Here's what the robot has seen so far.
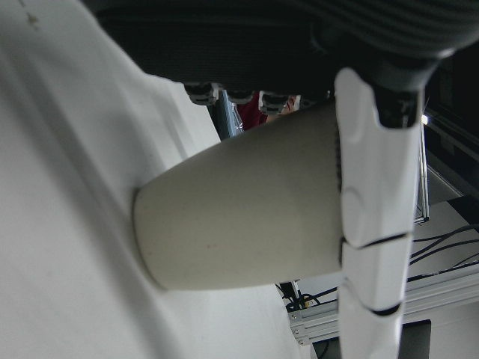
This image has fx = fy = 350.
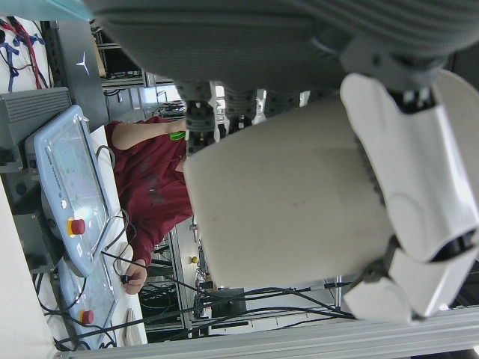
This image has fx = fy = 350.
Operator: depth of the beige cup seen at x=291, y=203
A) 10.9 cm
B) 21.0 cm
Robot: A)
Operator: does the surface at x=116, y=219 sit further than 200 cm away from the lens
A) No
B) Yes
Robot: A)
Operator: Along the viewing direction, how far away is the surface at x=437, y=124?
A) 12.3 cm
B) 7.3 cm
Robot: B)
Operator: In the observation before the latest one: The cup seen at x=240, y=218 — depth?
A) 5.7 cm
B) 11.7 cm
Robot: B)
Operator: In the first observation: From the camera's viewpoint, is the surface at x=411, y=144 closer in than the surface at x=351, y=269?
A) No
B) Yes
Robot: B)
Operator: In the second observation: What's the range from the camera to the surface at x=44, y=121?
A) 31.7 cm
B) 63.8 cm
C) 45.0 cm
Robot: B)
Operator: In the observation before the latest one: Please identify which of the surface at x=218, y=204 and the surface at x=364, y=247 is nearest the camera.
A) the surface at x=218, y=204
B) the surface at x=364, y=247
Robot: B)
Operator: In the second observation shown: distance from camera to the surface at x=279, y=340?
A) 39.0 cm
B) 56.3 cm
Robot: B)
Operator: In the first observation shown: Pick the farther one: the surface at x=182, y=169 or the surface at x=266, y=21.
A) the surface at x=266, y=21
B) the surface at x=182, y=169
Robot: B)
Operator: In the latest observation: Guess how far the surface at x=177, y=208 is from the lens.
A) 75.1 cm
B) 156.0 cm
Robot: B)
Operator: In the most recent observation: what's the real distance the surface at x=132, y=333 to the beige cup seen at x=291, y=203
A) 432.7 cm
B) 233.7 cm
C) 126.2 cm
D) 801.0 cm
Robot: C)
